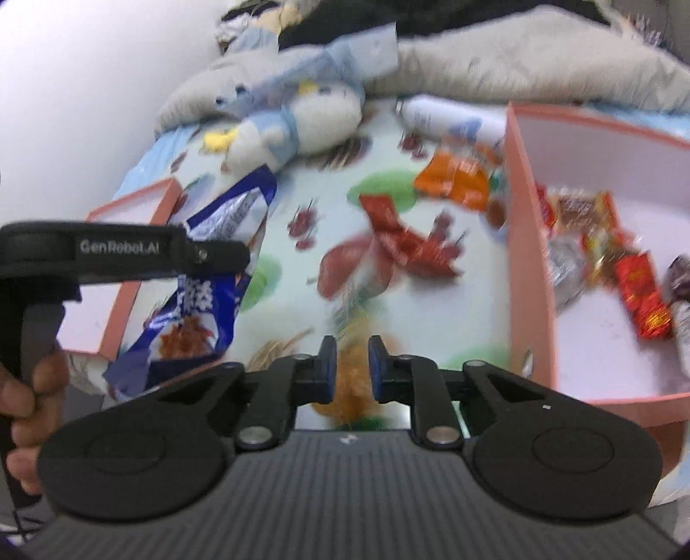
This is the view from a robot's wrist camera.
From the lens, point column 164, row 25 is about 103.1 centimetres away.
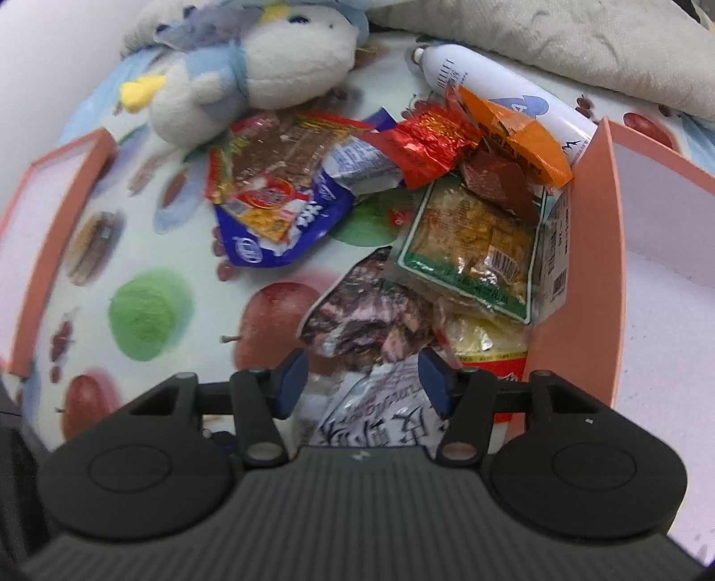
From the lens, point column 519, row 137 is about 19.1 centimetres away.
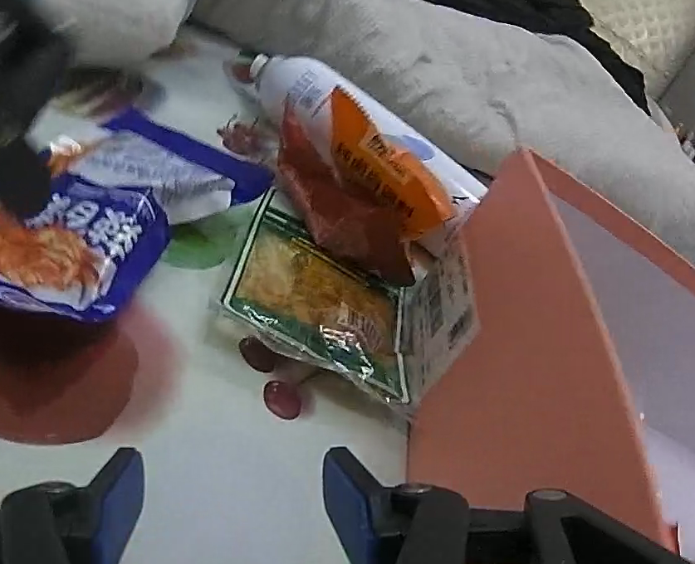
From the lens, point column 547, row 196 is about 26.3 centimetres away.
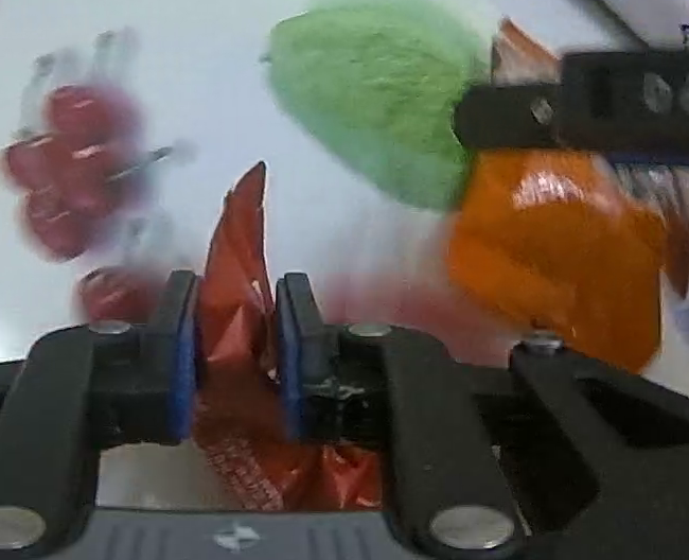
From the lens, point column 264, row 90 is about 23.2 centimetres away.
